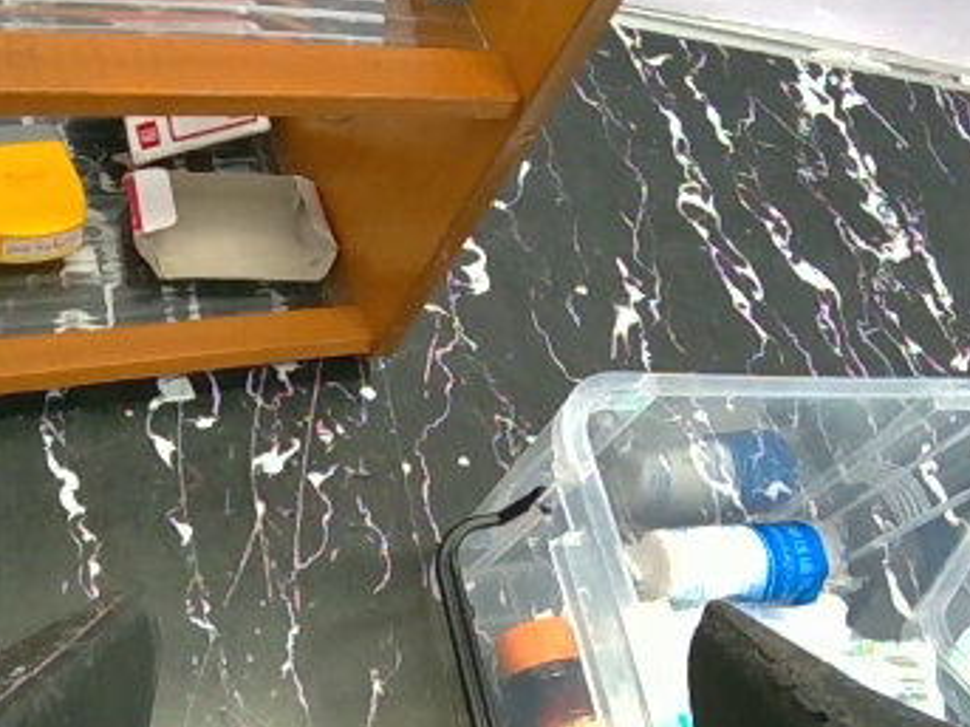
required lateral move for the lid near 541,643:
Right
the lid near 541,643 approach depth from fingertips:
12.9cm
